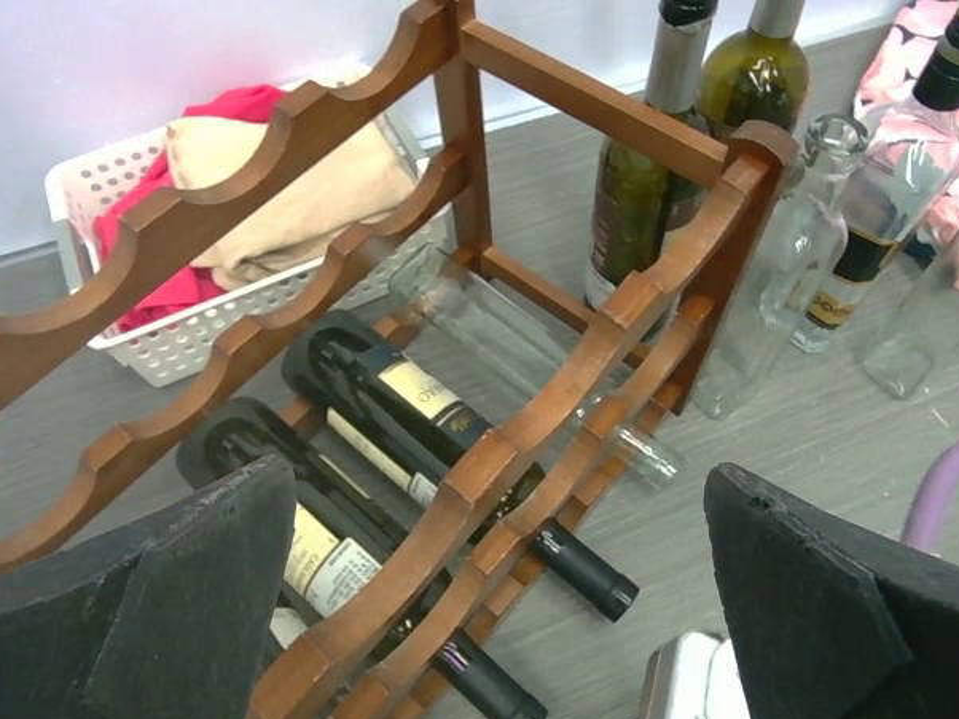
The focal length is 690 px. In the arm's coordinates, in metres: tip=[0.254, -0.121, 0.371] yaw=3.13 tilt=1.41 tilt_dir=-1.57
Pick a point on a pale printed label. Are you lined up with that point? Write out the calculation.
Pale printed label: pixel (427, 394)
Where the gripper would land if lowered straight down: (518, 682)
Error right in the image ~ -0.060 m
Error up in the image ~ 0.175 m
Image right, in the arm's axes = (cos(yaw), sin(yaw)) = (cos(3.13), sin(3.13)) = (-1.000, 0.012)
Image up, in the arm's axes = (-sin(yaw), cos(yaw)) = (-0.012, -1.000)
Move = error right * image right + error up * image up = -0.060 * (-1.000, 0.012) + 0.175 * (-0.012, -1.000) = (0.058, -0.176) m
Goal = tip + move = (0.254, -0.121) + (0.058, -0.176) = (0.312, -0.297) m
Length of the move = sqrt(0.058**2 + (-0.176)**2) = 0.185 m
Lined up (within 0.02 m)? 0.185 >= 0.02, so no
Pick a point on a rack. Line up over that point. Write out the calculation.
Rack: pixel (5, 349)
Where the gripper would land if lowered straight down: (518, 682)
Error right in the image ~ -0.217 m
Error up in the image ~ 0.102 m
Image right, in the arm's axes = (cos(yaw), sin(yaw)) = (cos(3.13), sin(3.13)) = (-1.000, 0.012)
Image up, in the arm's axes = (-sin(yaw), cos(yaw)) = (-0.012, -1.000)
Move = error right * image right + error up * image up = -0.217 * (-1.000, 0.012) + 0.102 * (-0.012, -1.000) = (0.216, -0.105) m
Goal = tip + move = (0.254, -0.121) + (0.216, -0.105) = (0.470, -0.226) m
Length of the move = sqrt(0.216**2 + (-0.105)**2) = 0.240 m
Lined up already (within 0.02 m)? 0.240 >= 0.02, so no
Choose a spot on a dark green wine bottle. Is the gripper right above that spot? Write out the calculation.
Dark green wine bottle: pixel (755, 72)
Where the gripper would land if lowered straight down: (518, 682)
Error right in the image ~ 0.156 m
Error up in the image ~ 0.339 m
Image right, in the arm's axes = (cos(yaw), sin(yaw)) = (cos(3.13), sin(3.13)) = (-1.000, 0.012)
Image up, in the arm's axes = (-sin(yaw), cos(yaw)) = (-0.012, -1.000)
Move = error right * image right + error up * image up = 0.156 * (-1.000, 0.012) + 0.339 * (-0.012, -1.000) = (-0.160, -0.337) m
Goal = tip + move = (0.254, -0.121) + (-0.160, -0.337) = (0.094, -0.458) m
Length of the move = sqrt((-0.160)**2 + (-0.337)**2) = 0.373 m
Lined up (within 0.02 m)? 0.373 >= 0.02, so no
